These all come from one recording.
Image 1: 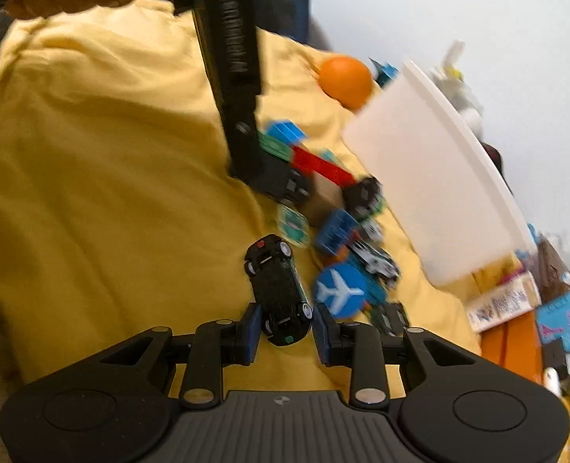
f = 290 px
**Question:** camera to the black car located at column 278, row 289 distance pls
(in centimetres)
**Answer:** It's 14.1 cm away.

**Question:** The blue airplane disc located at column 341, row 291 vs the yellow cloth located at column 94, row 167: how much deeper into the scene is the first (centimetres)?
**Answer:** About 5.7 cm.

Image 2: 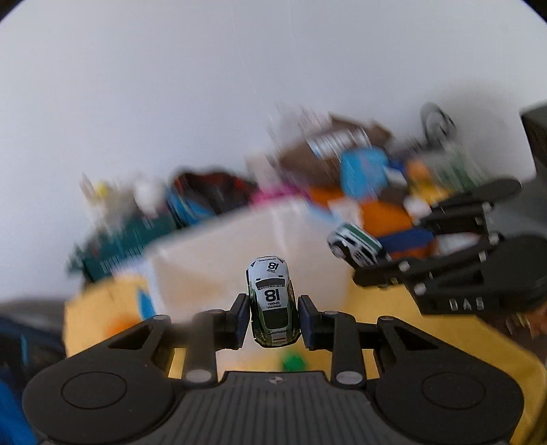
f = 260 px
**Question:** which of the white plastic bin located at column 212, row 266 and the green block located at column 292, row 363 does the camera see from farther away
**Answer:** The white plastic bin is the farther one.

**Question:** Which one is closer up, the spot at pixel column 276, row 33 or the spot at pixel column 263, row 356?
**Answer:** The nearer one is the spot at pixel column 263, row 356.

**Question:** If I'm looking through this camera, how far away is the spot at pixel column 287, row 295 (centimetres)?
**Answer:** Roughly 13.6 cm.

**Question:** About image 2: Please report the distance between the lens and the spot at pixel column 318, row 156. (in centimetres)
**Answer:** Roughly 59.1 cm from the viewpoint.

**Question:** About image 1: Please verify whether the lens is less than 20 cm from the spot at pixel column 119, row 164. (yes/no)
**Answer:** Yes.

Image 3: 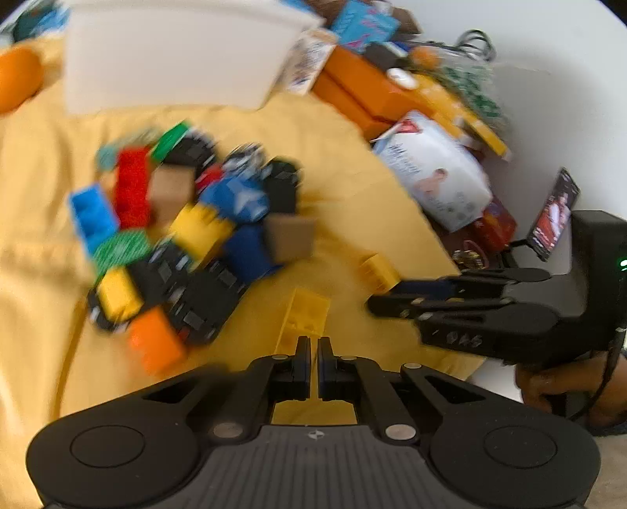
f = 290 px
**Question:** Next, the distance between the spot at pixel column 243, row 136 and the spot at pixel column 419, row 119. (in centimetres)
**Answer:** Estimated: 23.0 cm.

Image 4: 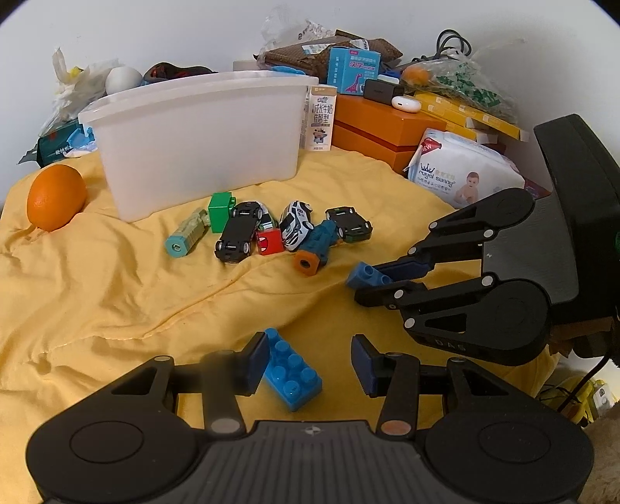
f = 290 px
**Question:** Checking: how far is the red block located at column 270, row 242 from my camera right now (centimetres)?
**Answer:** 24.5 cm from the camera.

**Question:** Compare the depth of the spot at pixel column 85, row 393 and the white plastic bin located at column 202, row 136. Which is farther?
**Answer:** The more distant is the white plastic bin located at column 202, row 136.

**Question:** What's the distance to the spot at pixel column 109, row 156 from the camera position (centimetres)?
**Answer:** About 21.7 cm from the camera.

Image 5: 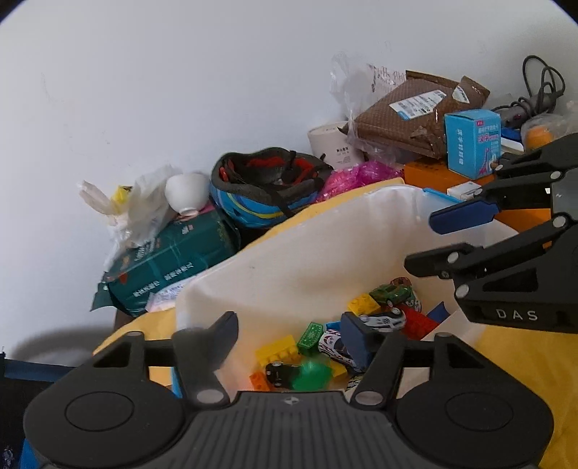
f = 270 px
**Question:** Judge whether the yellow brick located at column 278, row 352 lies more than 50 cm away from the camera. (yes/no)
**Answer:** No.

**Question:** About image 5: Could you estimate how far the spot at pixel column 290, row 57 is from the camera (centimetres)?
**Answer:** Close to 50.1 cm.

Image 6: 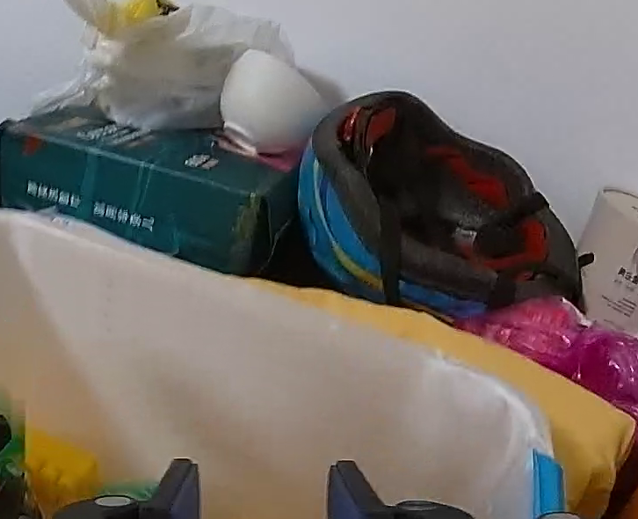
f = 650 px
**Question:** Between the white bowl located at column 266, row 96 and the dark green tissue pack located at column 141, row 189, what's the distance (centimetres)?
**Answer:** Roughly 13.2 cm in a straight line.

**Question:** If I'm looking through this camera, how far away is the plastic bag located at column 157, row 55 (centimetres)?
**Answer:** 53.8 cm, roughly.

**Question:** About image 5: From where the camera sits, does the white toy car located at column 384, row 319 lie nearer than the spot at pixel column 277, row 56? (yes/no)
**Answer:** Yes.

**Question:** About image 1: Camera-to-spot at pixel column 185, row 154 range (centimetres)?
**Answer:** The spot at pixel column 185, row 154 sits about 18.8 cm away.

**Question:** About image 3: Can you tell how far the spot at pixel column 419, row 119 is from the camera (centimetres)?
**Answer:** I'd say 33.0 cm.

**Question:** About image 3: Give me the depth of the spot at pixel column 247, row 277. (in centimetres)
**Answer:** The spot at pixel column 247, row 277 sits about 17.7 cm away.

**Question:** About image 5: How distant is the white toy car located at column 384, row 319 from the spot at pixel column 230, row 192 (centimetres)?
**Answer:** roughly 33.7 cm

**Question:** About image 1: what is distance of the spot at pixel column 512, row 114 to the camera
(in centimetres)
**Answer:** About 56.7 cm from the camera.

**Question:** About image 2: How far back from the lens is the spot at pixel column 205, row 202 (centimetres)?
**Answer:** About 59.7 cm.

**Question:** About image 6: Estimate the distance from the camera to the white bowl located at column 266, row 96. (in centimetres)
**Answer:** It's roughly 54.4 cm from the lens.

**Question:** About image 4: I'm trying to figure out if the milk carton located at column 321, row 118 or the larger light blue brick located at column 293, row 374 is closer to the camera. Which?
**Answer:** The larger light blue brick, I think.

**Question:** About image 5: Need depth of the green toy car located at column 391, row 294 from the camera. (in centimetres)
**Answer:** Somewhere near 28.2 cm.

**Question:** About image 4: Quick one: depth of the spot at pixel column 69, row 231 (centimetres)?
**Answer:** The depth is 25.1 cm.

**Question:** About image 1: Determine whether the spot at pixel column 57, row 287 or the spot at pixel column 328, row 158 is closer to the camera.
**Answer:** The spot at pixel column 57, row 287 is closer to the camera.

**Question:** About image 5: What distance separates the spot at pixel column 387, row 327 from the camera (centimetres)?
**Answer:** Around 24.6 cm.

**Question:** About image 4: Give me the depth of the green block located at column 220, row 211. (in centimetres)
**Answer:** Looks like 25.8 cm.

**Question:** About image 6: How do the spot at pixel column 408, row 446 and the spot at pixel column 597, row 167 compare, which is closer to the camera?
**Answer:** It's the spot at pixel column 408, row 446.

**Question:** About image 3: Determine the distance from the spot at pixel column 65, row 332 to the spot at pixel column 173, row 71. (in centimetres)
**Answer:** Best guess: 24.7 cm.

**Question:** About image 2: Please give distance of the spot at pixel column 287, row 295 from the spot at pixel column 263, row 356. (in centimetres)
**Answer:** Around 23.2 cm.

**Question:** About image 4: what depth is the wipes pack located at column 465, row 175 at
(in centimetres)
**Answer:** It's about 32.6 cm away.

